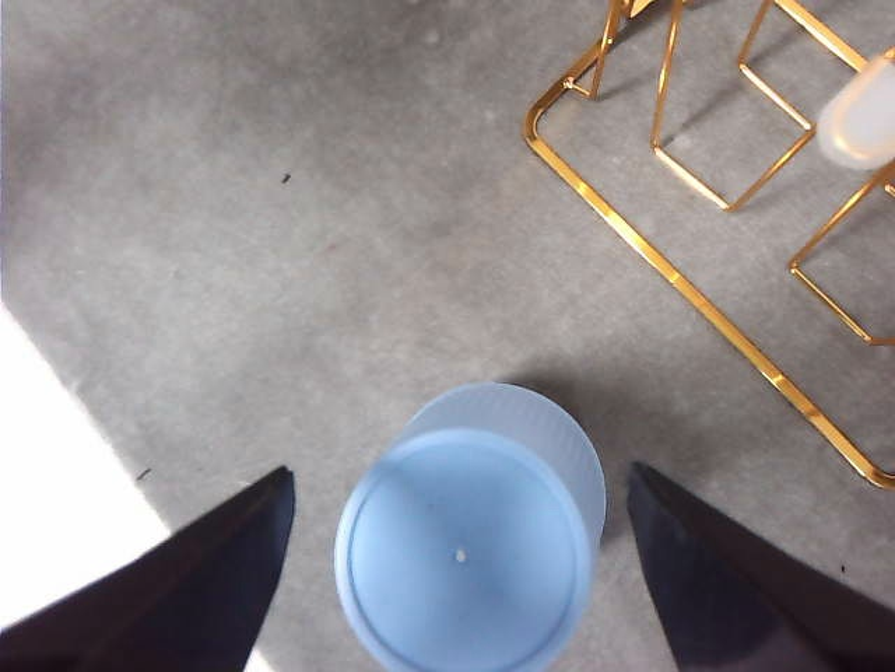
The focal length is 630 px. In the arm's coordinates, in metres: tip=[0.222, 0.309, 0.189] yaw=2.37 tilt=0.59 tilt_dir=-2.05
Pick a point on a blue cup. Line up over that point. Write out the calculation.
Blue cup: at (467, 539)
Going straight down, the gripper lands at: (484, 480)
Error right in the picture ~ -0.004 m
Error up in the picture ~ -0.014 m
Picture right, in the arm's axes = (cos(yaw), sin(yaw)) = (cos(2.37), sin(2.37)) = (-0.717, 0.697)
Picture up, in the arm's axes = (-sin(yaw), cos(yaw)) = (-0.697, -0.717)
Move = error right * picture right + error up * picture up = -0.004 * (-0.717, 0.697) + (-0.014) * (-0.697, -0.717) = (0.013, 0.007) m
Target = tip + move = (0.222, 0.309) + (0.013, 0.007) = (0.235, 0.316) m
Distance to move = sqrt(0.013**2 + 0.007**2) = 0.015 m
Lined up already (within 0.02 m)? 0.015 < 0.02, so yes
